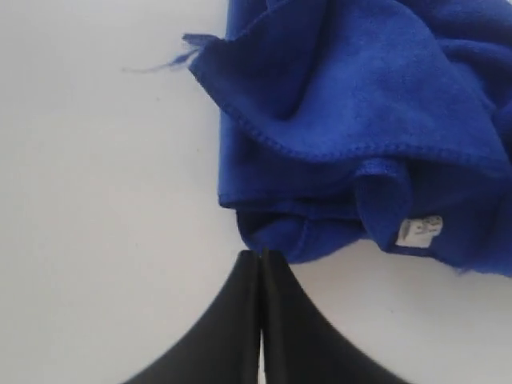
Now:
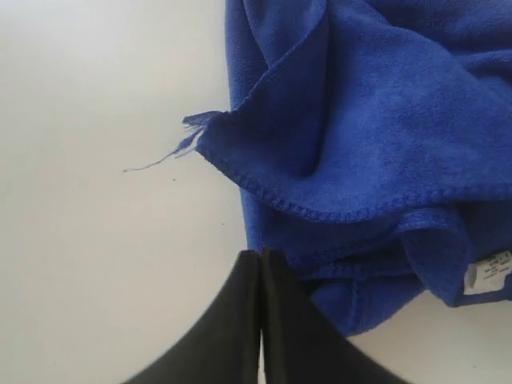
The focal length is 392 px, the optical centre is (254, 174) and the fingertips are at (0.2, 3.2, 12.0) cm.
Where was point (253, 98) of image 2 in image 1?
[250, 33]
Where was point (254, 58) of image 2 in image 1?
out of view
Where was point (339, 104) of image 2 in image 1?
[326, 59]
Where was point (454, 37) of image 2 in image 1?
[439, 19]
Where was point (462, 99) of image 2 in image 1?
[432, 74]
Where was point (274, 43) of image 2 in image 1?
out of view
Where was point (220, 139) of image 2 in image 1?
[213, 64]
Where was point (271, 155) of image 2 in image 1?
[256, 92]
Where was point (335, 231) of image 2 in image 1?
[300, 172]
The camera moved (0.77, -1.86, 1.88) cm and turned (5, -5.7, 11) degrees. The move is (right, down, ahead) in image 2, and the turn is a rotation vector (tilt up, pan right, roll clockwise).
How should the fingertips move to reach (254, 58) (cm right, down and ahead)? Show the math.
Match in image 1: out of view, so can't triangulate
Depth by eye ≈ 24.2 cm
Right of the camera = (x - centre x) × depth / focal length = (254 - 254) × 24.2 / 392 = 0.0 cm
Down from the camera = (y - centre y) × depth / focal length = (58 - 174) × 24.2 / 392 = -7.2 cm
Offset = (right, down, depth) - fingertips = (0.0, -7.2, 24.2) - (0.2, 3.2, 12.0) = (-0.2, -10.4, 12.2) cm
Is that point where the fingertips would close? no
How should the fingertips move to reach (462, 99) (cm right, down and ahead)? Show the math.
Match in image 1: (432, 74)
Lens distortion: small
With the camera's turn undone = (432, 74) rotated by (-5, 5.7, -11) degrees = (456, 69)
Disparity in y = 69 - 99 = -30 px
Pixels from centre = 69 - 174 = -105 px
Depth = (focal length × move down - pixels from centre × move ahead) / disparity = (392 × (-1.86) - (-105) × 1.88) / (-30) = (-729.12 - (-197.4)) / (-30) = -531.72 / (-30) = 17.7 cm
Right of the camera = (x - centre x) × depth / focal length = (462 - 254) × 17.7 / 392 = 9.4 cm
Down from the camera = (y - centre y) × depth / focal length = (99 - 174) × 17.7 / 392 = -3.4 cm
Offset = (right, down, depth) - fingertips = (9.4, -3.4, 17.7) - (0.2, 3.2, 12.0) = (9.2, -6.6, 5.7) cm
Is that point where the fingertips would close? no
